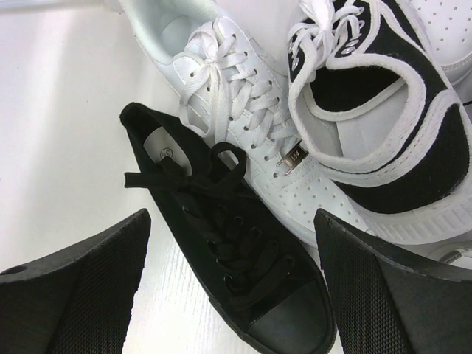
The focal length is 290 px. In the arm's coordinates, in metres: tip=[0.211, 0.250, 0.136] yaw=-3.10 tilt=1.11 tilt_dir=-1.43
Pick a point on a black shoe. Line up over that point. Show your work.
Black shoe: at (221, 250)
Where the gripper would land: (252, 227)
Error right in the image ≈ -0.024 m
Error up in the image ≈ -0.017 m
Image right, in the arm's axes = (cos(yaw), sin(yaw)) = (cos(-3.10), sin(-3.10)) = (-0.999, -0.042)
Image up, in the arm's axes = (-sin(yaw), cos(yaw)) = (0.042, -0.999)
Move = error right * image right + error up * image up = -0.024 * (-0.999, -0.042) + (-0.017) * (0.042, -0.999) = (0.023, 0.018) m
New position = tip + move = (0.211, 0.250) + (0.023, 0.018) = (0.234, 0.268) m
Distance to move = sqrt(0.023^2 + 0.018^2) = 0.029 m
Lined up before moving (within 0.02 m)? 0.029 >= 0.02, so no
